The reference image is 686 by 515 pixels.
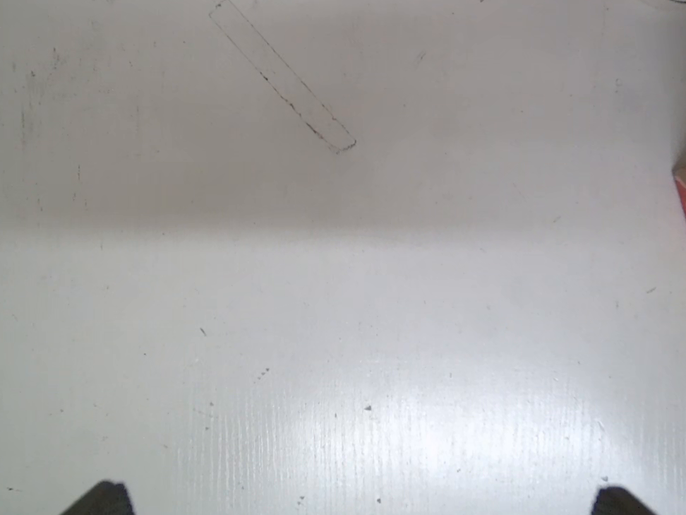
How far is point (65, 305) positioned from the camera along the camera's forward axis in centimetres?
23.9

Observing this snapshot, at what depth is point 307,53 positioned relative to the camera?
0.748ft

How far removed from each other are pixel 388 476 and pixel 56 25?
0.861 ft

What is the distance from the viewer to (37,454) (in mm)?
245

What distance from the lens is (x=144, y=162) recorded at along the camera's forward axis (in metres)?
0.23

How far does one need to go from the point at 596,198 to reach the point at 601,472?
0.13 meters

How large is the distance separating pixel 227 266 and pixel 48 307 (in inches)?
3.56

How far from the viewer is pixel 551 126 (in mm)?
226

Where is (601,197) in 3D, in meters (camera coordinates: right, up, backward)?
(0.128, 0.028, -0.228)

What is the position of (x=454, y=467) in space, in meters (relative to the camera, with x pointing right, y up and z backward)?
(0.057, -0.099, -0.239)

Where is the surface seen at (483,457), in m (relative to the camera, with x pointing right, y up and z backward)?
(0.071, -0.094, -0.238)

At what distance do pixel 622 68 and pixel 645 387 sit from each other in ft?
0.49

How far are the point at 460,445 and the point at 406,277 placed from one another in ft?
0.28

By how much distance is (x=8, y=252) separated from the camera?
0.782 feet

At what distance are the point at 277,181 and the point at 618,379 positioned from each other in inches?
7.64

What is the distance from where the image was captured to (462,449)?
0.24 m

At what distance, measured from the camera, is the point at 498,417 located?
9.31 inches

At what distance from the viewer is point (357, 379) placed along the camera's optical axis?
237 millimetres
